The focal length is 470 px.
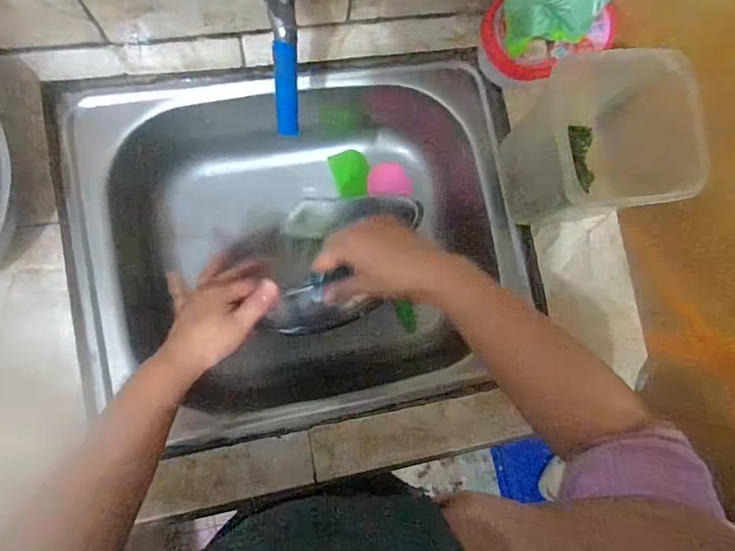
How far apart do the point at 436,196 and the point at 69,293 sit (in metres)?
0.456

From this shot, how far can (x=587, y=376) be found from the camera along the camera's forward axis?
33.0cm

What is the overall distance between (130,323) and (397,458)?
1.144ft

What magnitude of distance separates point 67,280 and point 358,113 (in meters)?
0.413

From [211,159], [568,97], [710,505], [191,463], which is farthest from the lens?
[211,159]

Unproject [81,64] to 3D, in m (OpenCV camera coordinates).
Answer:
(-0.296, -0.218, 0.492)

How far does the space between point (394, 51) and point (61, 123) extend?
369 millimetres

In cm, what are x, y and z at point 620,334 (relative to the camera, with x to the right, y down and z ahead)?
(29.3, 6.9, 53.5)

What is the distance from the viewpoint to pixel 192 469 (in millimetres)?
456

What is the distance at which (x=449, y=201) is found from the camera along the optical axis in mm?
641

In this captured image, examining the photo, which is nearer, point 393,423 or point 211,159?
point 393,423

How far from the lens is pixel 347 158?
67.6cm

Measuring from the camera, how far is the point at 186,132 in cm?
57.3

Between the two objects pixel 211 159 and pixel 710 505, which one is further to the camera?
pixel 211 159

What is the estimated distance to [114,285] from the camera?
0.502 m

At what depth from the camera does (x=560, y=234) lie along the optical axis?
1.788 ft

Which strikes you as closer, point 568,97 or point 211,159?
point 568,97

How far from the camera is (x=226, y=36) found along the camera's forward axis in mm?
517

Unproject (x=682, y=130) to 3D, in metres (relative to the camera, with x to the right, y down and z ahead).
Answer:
(0.287, -0.131, 0.427)

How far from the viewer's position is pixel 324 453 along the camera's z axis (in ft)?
1.581

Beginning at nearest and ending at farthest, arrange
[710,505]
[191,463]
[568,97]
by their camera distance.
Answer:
[710,505] < [191,463] < [568,97]

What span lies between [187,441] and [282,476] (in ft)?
0.337

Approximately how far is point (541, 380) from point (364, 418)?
21.4cm
